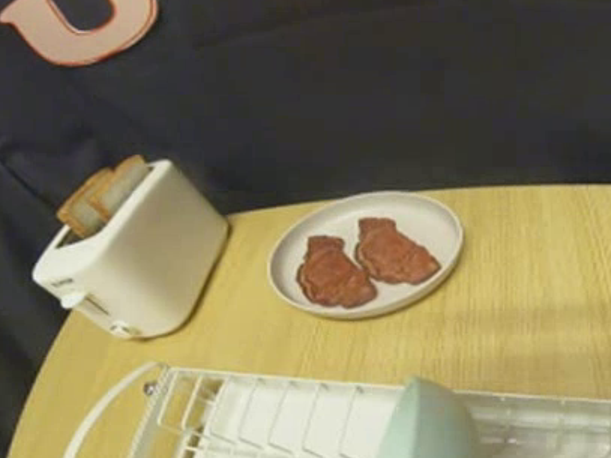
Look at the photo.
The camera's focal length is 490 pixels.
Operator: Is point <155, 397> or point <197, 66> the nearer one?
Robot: point <155, 397>
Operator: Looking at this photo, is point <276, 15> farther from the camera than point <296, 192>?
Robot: no
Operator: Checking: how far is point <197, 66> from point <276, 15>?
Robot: 13.9 centimetres
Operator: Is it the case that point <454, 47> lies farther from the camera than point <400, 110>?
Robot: no
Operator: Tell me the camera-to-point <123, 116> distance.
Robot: 72.5 centimetres
